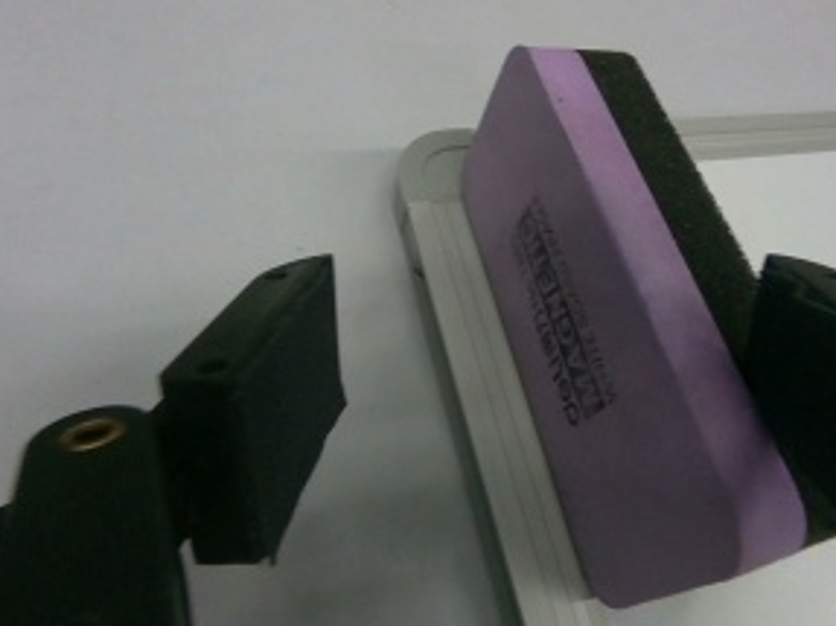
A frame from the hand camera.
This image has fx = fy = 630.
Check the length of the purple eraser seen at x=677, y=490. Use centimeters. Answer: ~10.1 centimeters
